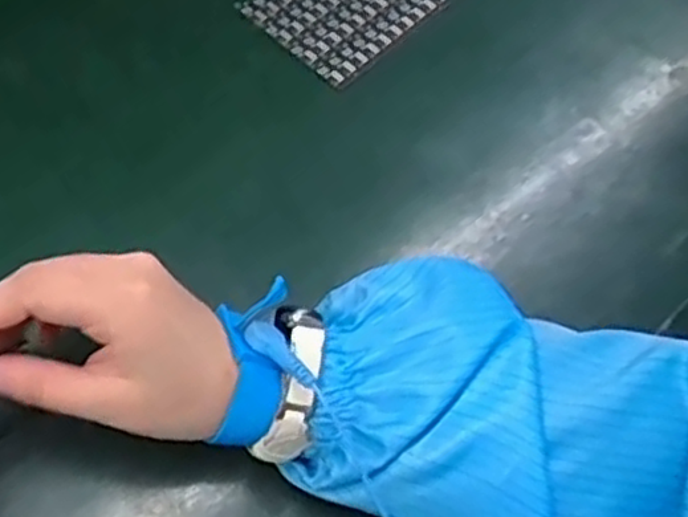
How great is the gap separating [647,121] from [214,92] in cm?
23.6

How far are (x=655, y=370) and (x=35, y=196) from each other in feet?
0.99

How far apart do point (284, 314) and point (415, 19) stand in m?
0.24

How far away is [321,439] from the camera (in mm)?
343

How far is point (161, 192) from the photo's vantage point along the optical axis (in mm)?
452

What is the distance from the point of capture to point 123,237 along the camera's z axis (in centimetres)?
43.8

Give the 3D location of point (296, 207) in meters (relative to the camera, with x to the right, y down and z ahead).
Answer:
(-0.027, -0.027, 0.454)

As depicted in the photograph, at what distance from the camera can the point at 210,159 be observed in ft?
1.51

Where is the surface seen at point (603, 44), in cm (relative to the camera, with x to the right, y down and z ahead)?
(14.3, -12.3, 53.8)

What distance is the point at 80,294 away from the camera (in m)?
0.29

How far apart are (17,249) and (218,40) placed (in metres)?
0.17

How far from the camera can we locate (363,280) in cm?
38.8

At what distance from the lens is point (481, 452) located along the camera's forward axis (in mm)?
342

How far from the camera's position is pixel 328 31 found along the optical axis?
0.50 meters

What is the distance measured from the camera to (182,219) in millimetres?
446

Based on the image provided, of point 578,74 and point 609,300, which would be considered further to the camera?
point 578,74

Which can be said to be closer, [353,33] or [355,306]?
[355,306]

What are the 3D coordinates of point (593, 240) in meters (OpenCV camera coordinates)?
(0.121, -0.009, 0.471)

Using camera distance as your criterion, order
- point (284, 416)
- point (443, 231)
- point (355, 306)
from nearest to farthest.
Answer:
point (284, 416) → point (355, 306) → point (443, 231)

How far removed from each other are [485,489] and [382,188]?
0.17 meters

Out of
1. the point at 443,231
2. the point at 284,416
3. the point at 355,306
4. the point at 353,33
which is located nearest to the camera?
the point at 284,416

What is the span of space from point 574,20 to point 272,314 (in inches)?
11.40
